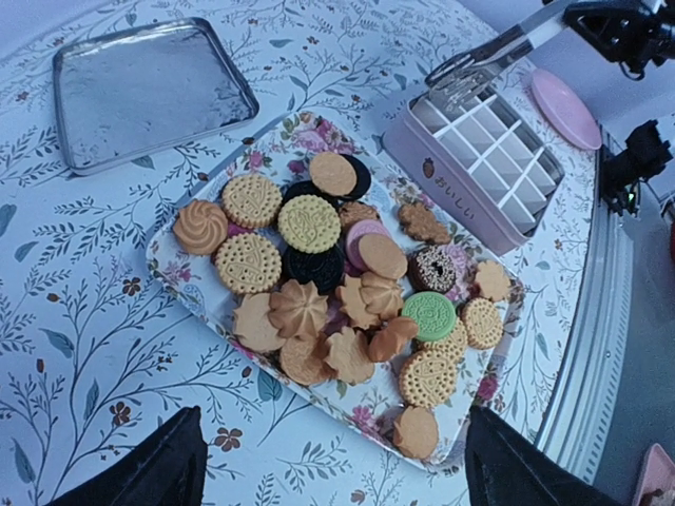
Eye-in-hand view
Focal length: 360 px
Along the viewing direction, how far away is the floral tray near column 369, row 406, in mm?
Close to 249 mm.
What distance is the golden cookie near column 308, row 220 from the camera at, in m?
Maybe 0.27 m.
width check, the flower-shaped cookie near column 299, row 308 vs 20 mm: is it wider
Yes
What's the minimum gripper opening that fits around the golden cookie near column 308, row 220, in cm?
About 5 cm.
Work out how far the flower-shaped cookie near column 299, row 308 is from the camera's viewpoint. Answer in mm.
It's 235 mm away.
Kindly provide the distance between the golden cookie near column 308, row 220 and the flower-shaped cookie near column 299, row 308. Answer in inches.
Roughly 3 in.
